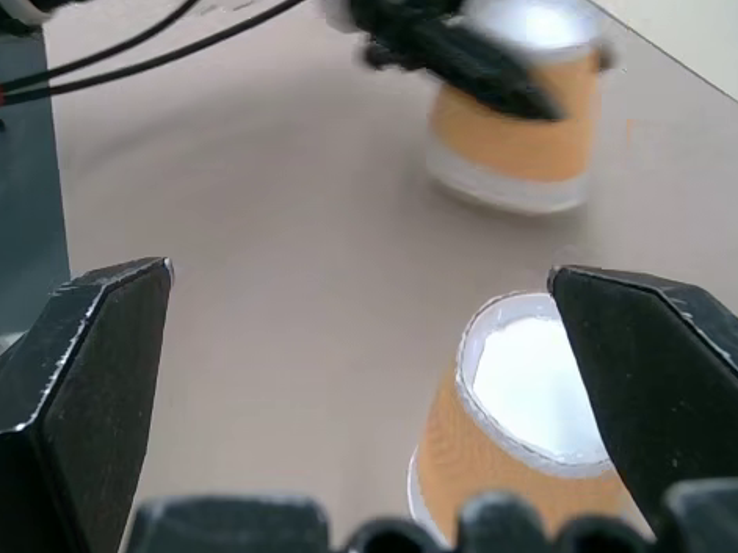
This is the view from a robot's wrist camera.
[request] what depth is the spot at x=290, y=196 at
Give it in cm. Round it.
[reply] 33 cm
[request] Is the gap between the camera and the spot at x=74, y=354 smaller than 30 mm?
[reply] nope
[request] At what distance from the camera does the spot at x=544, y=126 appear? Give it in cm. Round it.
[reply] 28 cm
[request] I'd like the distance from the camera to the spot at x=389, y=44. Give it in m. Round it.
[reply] 0.27 m
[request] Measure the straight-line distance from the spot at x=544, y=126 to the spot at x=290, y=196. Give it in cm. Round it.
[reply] 13 cm
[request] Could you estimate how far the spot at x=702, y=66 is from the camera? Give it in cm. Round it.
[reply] 42 cm
